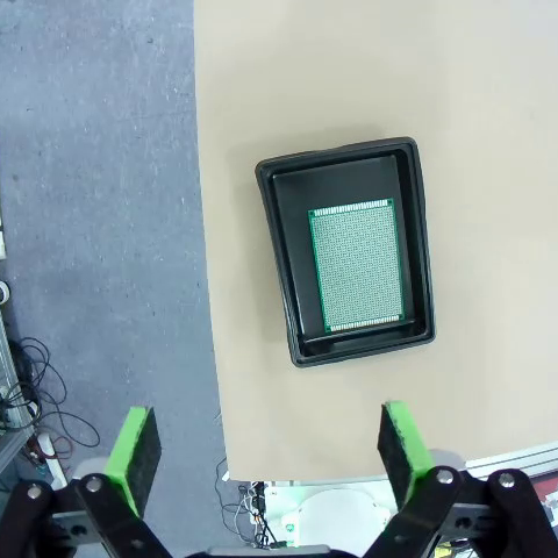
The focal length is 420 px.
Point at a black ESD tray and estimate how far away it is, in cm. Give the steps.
Pixel: (367, 171)
Opposite edges: (277, 264), (426, 237)
Size in the image = √((426 − 277)² + (264 − 237)²) = 151 px
Real size ≈ 13.3 cm
Depth = focal length × real size ÷ size in the image = 420 × 13.3 ÷ 151 = 37.0 cm
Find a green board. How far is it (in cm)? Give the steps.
Pixel: (355, 237)
Opposite edges: (350, 205), (367, 326)
Size in the image = √((367 − 350)² + (326 − 205)²) = 122 px
Real size ≈ 11.9 cm
Depth = focal length × real size ÷ size in the image = 420 × 11.9 ÷ 122 = 41.0 cm
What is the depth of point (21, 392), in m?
1.342
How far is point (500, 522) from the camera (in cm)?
8.1
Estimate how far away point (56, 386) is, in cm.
145.9
